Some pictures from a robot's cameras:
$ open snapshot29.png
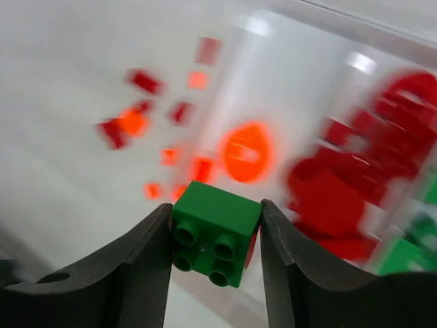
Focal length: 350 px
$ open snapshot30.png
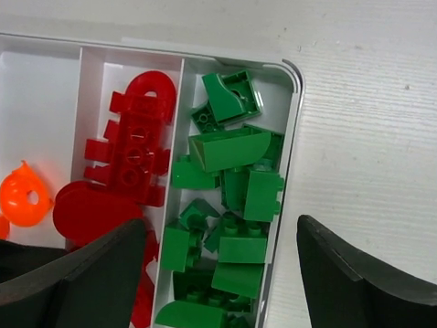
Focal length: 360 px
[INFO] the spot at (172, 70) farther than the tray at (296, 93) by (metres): 0.05
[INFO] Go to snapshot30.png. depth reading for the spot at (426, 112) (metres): 0.26
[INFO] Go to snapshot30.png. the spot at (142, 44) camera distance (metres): 0.30
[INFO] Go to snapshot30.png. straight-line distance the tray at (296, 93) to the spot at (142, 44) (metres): 0.14
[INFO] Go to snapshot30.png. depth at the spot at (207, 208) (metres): 0.28
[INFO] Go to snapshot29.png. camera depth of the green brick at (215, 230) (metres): 0.13
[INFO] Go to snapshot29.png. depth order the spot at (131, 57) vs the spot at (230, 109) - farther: spot at (131, 57)
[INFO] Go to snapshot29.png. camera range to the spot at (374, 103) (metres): 0.27
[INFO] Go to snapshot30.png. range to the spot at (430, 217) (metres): 0.26
